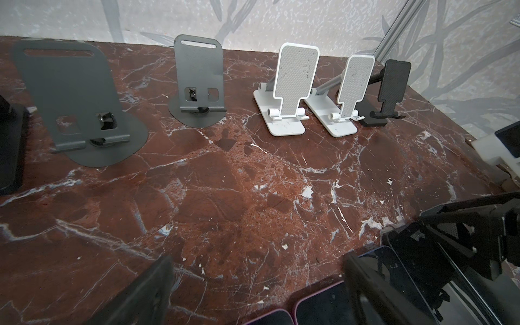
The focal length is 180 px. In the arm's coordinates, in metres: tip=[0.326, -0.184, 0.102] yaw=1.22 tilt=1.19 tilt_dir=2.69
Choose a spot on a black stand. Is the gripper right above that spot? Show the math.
Black stand: pixel (394, 75)
Where the gripper would land: (235, 291)
Error right in the image ≈ 0.257 m
Error up in the image ≈ 0.306 m
Image right, in the arm's axes = (cos(yaw), sin(yaw)) = (cos(1.22), sin(1.22)) = (0.344, 0.939)
Image up, in the arm's axes = (-sin(yaw), cos(yaw)) = (-0.939, 0.344)
Move = error right * image right + error up * image up = 0.257 * (0.344, 0.939) + 0.306 * (-0.939, 0.344) = (-0.199, 0.347) m
Goal = tip + move = (0.326, -0.184) + (-0.199, 0.347) = (0.127, 0.163) m
Distance to move = sqrt((-0.199)^2 + 0.347^2) = 0.400 m
Lined up (within 0.02 m)? 0.400 >= 0.02, so no
